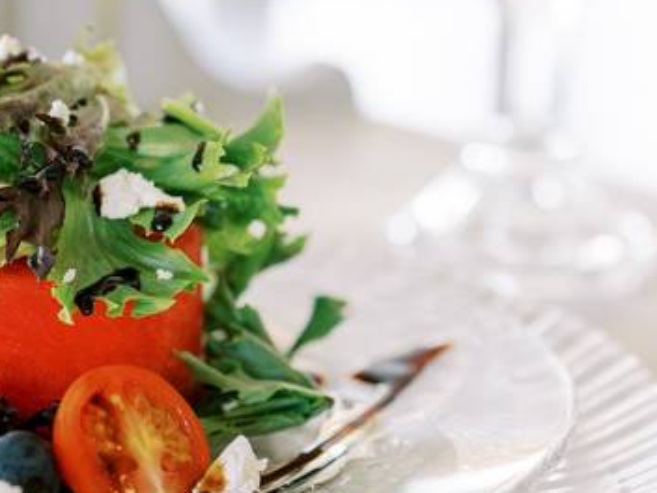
Measured from the camera, the red cherry tomato half at x=127, y=439 is 49.8 cm away.
The range from the camera to the surface at x=36, y=284 is 52.4 cm.
The distance between the lens and the surface at x=611, y=294 is 74.4 cm.
Going straight from the surface at x=611, y=294 to the red cherry tomato half at x=127, y=439 covers 27.9 cm.
The camera depth at the surface at x=211, y=391 is 55.5 cm.
Measured in 3D, the distance from the surface at x=2, y=126 to the surface at x=211, y=391 is 7.8 cm.
Along the camera's viewing axis, the surface at x=2, y=126 is 52.0 cm out.
